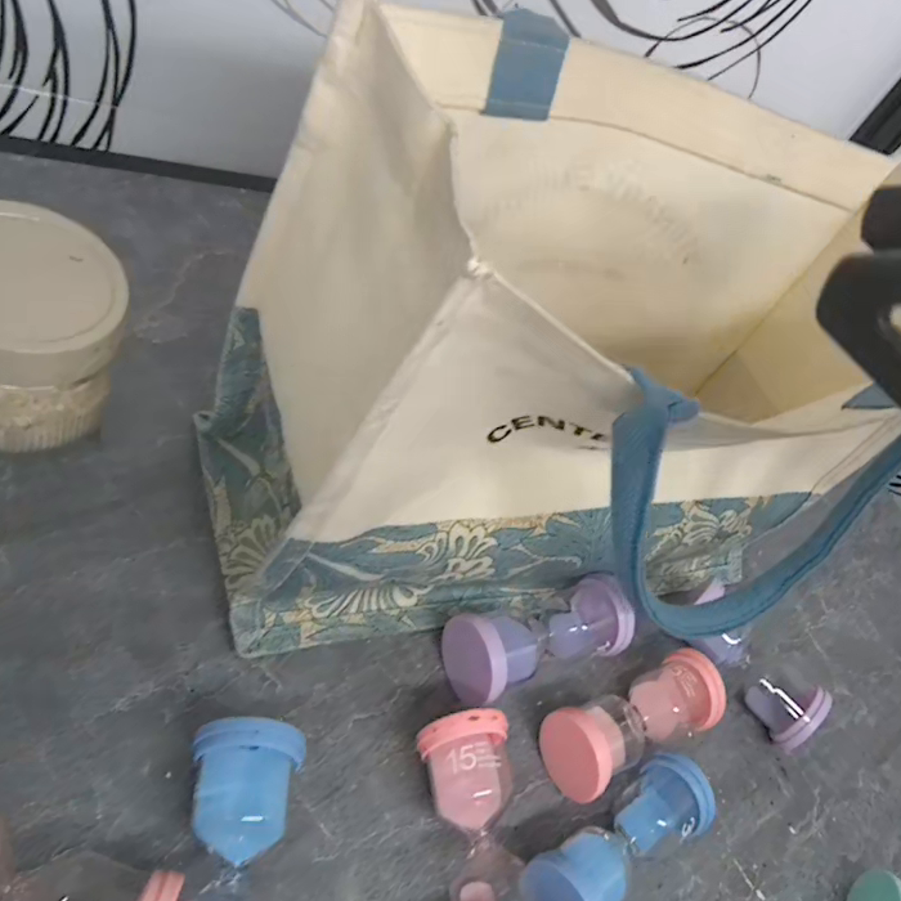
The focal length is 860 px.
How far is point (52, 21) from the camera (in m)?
0.476
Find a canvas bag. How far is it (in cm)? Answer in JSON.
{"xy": [542, 218], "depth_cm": 43.0}
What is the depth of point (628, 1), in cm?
60.9
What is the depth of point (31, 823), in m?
0.320
